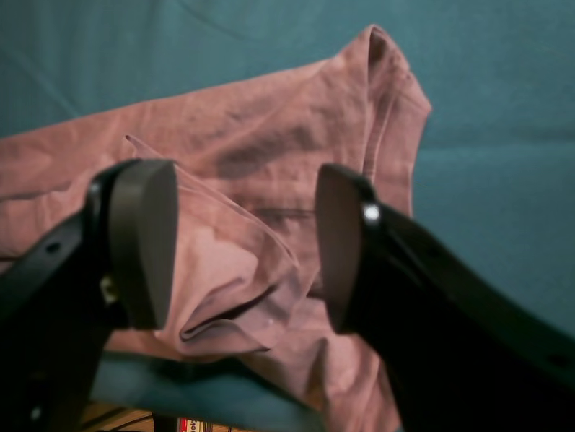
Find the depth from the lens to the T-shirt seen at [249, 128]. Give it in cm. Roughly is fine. 23 cm
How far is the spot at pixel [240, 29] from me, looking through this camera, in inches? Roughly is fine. 11 in
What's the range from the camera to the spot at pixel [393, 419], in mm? 198 mm
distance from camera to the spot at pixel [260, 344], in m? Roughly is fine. 0.20 m
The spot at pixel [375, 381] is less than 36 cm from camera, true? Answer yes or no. yes
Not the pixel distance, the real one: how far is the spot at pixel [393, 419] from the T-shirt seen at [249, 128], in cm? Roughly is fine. 17 cm
